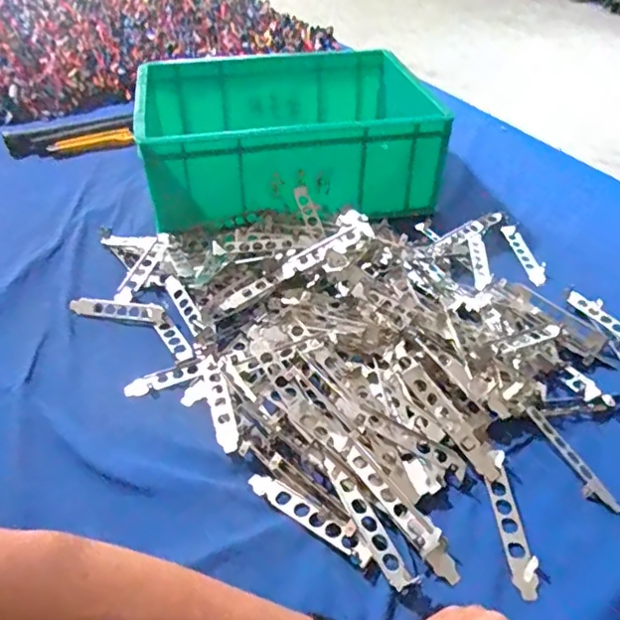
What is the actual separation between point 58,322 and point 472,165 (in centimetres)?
67.1

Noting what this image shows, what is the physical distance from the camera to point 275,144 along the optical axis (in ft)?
2.344

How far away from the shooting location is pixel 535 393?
52.7cm

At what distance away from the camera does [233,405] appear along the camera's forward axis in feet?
1.728

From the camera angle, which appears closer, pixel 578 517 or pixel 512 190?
pixel 578 517

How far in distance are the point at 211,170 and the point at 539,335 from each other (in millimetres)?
434

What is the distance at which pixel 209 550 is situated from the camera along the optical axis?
439mm

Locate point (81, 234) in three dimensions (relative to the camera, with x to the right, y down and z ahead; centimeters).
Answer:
(-31.9, -10.5, 79.2)

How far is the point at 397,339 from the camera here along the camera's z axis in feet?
1.873

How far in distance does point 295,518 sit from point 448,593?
12.6 centimetres

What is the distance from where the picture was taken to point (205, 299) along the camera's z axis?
65.6 cm

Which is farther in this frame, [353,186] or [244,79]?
[244,79]

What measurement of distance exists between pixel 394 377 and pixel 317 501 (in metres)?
0.145

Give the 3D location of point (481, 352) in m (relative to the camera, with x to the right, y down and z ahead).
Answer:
(0.166, 0.041, 0.548)

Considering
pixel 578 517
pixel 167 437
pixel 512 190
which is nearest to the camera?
pixel 578 517

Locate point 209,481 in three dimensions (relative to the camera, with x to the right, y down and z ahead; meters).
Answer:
(-0.085, 0.145, 0.480)

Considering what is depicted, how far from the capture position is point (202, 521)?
458 mm

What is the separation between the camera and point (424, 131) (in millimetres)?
744

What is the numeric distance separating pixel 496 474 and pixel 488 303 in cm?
22.2

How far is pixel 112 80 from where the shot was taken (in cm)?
121.6

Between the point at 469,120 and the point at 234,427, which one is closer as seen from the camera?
the point at 234,427

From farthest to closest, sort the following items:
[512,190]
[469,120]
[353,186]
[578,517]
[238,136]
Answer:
[469,120] → [512,190] → [353,186] → [238,136] → [578,517]

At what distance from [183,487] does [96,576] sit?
9.01 inches
